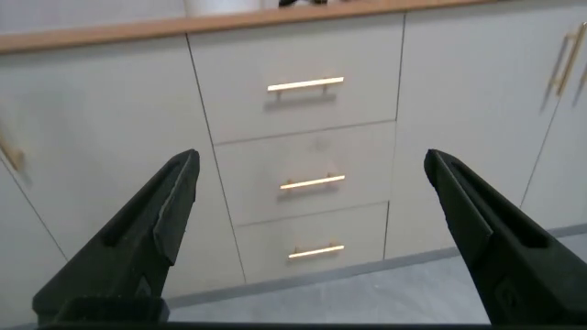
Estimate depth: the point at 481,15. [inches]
~22.4 inches
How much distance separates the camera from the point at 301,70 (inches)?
~22.7 inches
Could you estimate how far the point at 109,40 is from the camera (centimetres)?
~50.1 centimetres
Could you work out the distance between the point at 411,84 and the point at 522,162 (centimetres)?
~40.8 centimetres
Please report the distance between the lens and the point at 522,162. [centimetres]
~77.0 centimetres
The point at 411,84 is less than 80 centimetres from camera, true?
Yes
